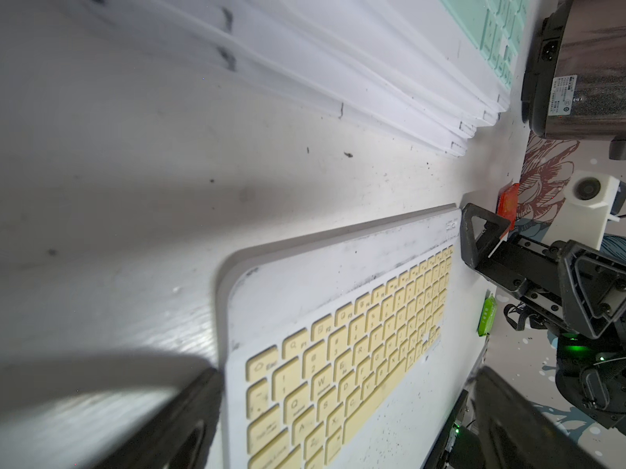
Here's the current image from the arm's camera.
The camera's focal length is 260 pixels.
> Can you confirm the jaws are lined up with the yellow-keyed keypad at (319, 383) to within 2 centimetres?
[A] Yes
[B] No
B
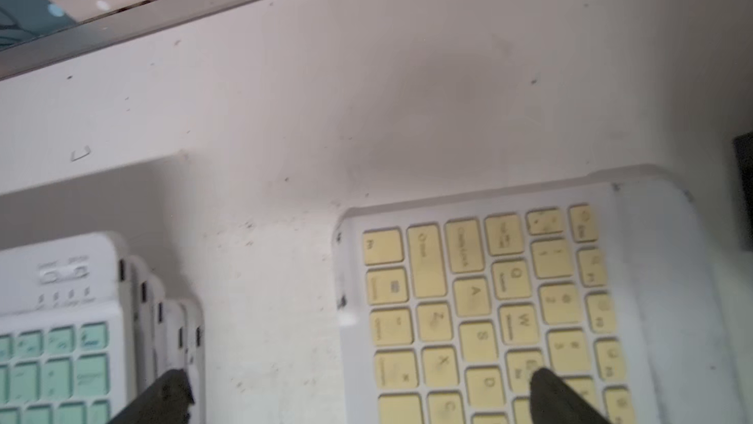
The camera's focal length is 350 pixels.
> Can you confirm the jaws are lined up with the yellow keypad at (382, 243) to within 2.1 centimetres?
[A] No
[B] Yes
B
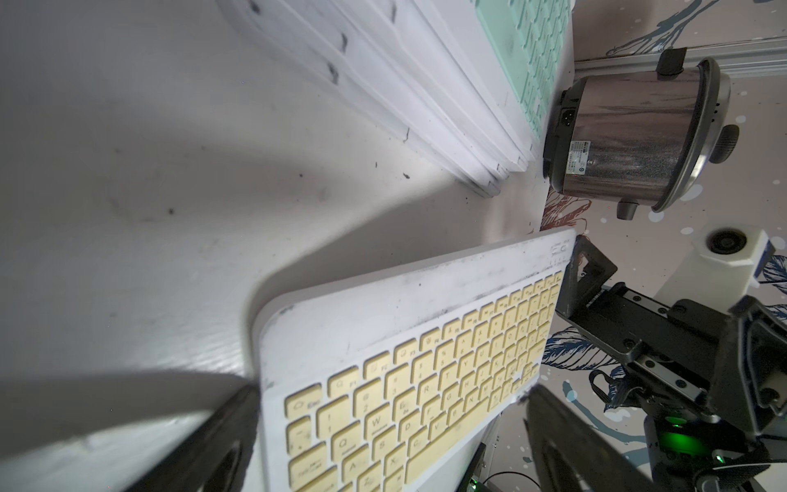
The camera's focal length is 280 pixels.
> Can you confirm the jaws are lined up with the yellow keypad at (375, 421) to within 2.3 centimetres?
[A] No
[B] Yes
A
